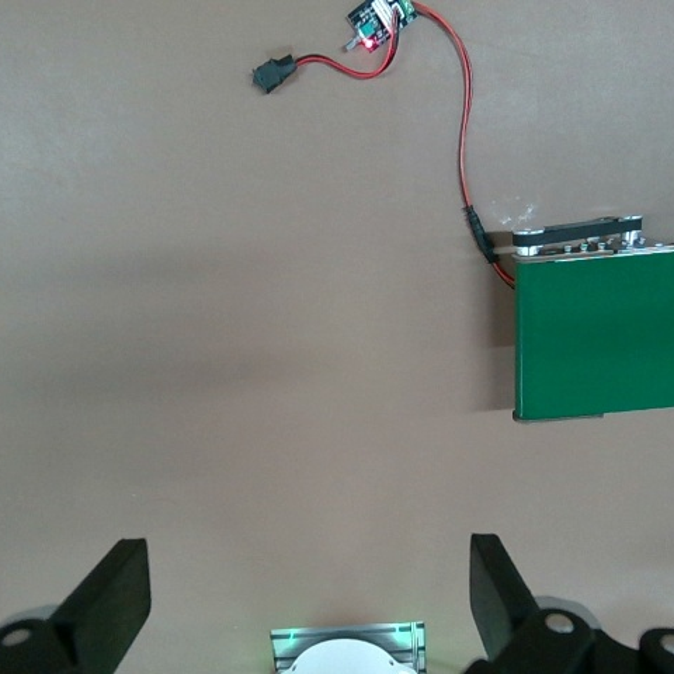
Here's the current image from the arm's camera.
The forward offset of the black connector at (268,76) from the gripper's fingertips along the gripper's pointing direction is 33cm.
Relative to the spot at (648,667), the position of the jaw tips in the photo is higher.
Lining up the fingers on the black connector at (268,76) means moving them 6cm left and 26cm up.
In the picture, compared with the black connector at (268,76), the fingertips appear lower.
